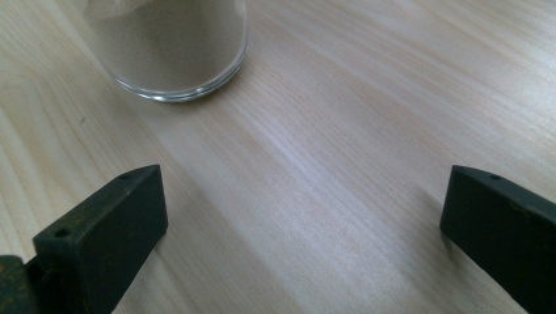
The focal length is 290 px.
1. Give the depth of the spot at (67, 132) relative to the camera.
12.2 centimetres
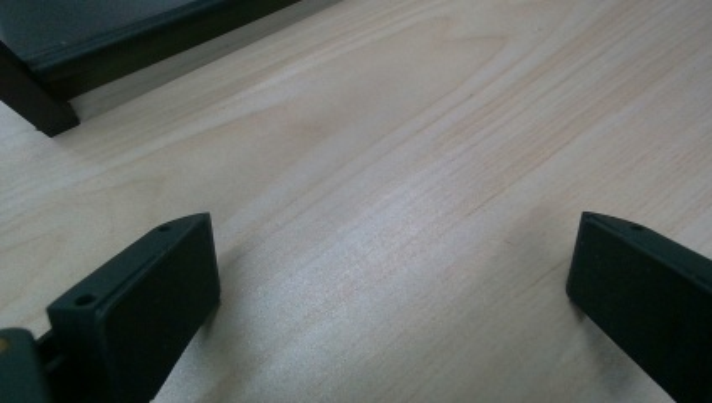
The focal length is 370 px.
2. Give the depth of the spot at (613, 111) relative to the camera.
13.5 centimetres
